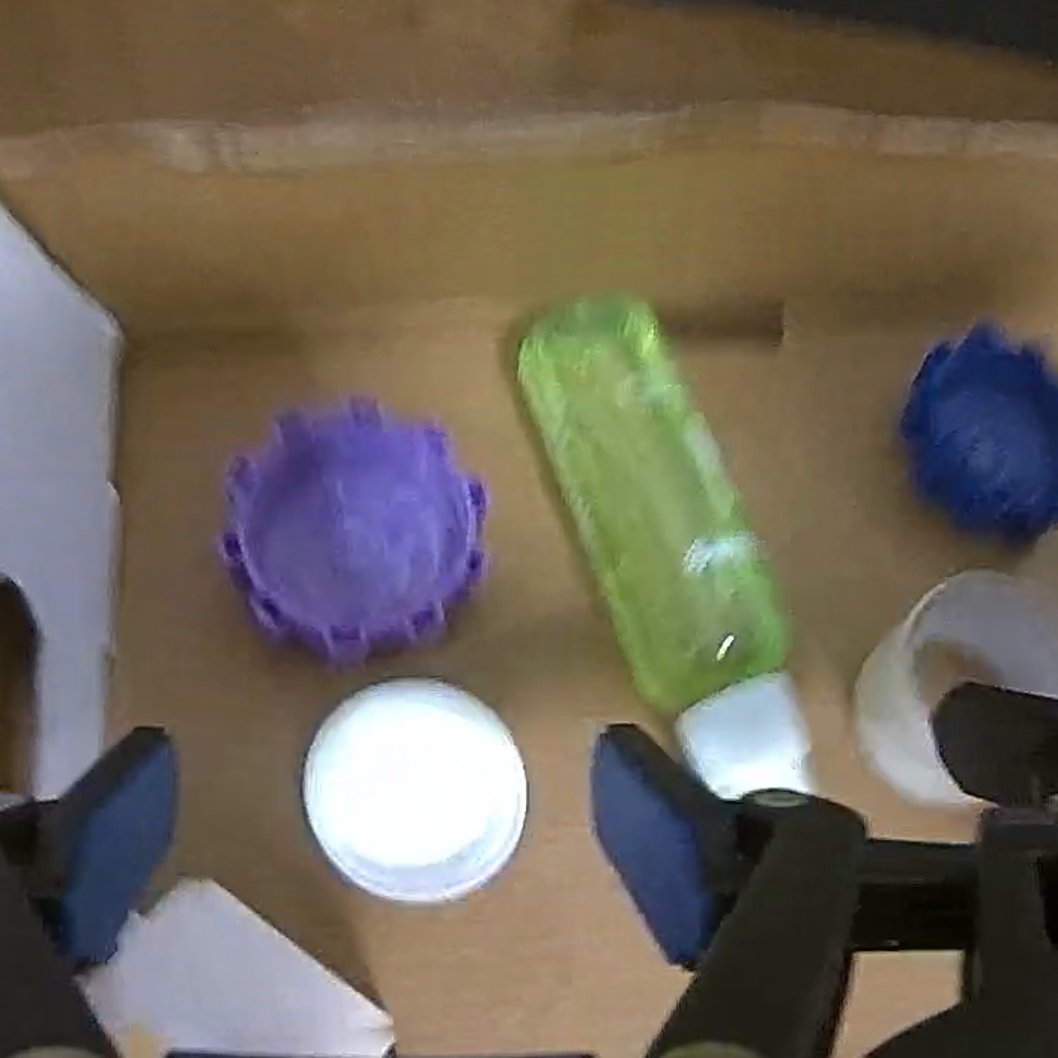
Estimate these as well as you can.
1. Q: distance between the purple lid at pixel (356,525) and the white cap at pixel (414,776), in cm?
5.1 cm
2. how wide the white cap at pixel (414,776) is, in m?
0.041 m
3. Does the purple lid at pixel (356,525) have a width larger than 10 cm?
no
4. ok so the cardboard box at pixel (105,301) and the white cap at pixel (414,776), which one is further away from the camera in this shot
the cardboard box
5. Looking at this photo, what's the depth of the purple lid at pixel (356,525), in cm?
22.2 cm
